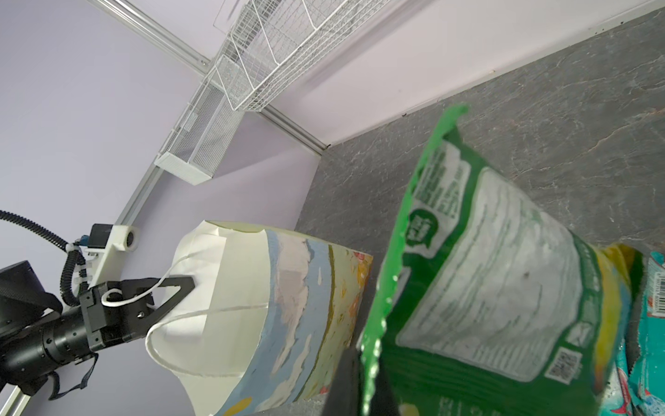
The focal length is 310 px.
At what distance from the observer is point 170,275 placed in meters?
0.440

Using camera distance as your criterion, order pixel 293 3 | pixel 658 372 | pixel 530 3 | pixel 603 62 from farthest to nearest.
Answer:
pixel 293 3 → pixel 530 3 → pixel 603 62 → pixel 658 372

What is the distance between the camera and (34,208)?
2.228 ft

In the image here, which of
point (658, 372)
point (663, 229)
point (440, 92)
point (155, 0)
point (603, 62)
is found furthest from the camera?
point (155, 0)

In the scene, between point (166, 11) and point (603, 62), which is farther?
point (166, 11)

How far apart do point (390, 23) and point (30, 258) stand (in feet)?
2.699

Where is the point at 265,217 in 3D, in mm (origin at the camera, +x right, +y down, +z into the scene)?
(-191, 24, 937)

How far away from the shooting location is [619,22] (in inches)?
15.42

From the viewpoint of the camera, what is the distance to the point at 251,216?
915 mm

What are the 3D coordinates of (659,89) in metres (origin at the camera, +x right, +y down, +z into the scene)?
(0.377, -0.126, 0.325)

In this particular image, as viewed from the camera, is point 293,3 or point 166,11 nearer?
point 293,3

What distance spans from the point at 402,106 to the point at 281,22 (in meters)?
0.320

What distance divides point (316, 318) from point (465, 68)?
1.643 ft

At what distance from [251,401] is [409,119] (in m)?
0.581

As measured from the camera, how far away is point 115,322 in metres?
0.389

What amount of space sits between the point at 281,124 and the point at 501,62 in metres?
0.654

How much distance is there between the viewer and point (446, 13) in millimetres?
502

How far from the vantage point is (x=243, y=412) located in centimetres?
35.3

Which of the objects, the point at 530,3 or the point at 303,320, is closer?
the point at 303,320

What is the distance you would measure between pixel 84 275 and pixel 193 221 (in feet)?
1.365

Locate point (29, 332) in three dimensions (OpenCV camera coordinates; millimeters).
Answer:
(-339, 129, 387)

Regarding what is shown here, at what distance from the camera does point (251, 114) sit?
95.3 centimetres

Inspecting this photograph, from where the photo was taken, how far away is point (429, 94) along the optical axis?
660 millimetres
